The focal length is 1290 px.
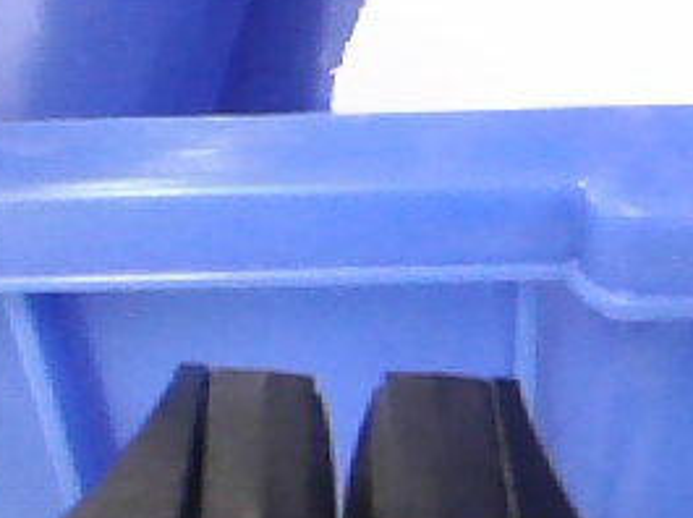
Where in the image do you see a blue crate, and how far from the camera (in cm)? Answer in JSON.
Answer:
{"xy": [547, 210], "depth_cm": 14.2}

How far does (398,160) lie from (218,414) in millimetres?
48

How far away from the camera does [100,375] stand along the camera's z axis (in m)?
0.179

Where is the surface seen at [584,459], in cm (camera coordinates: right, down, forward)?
(3.3, 2.8, 18.4)

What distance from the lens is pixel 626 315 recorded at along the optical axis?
0.474 ft

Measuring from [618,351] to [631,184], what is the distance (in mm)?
34

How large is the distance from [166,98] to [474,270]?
0.257 metres

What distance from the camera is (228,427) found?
0.107 metres

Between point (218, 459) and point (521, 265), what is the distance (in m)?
0.056

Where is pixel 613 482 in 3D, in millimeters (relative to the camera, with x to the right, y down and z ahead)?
(38, 31, 187)

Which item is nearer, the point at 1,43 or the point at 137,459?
the point at 137,459

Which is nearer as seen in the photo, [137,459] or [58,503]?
[137,459]

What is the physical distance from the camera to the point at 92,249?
0.151 metres

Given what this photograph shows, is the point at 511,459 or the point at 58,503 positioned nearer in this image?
the point at 511,459

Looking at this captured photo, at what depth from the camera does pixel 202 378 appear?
0.112 m

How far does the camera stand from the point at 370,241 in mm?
147

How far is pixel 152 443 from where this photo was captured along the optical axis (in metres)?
0.100

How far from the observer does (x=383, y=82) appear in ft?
1.078
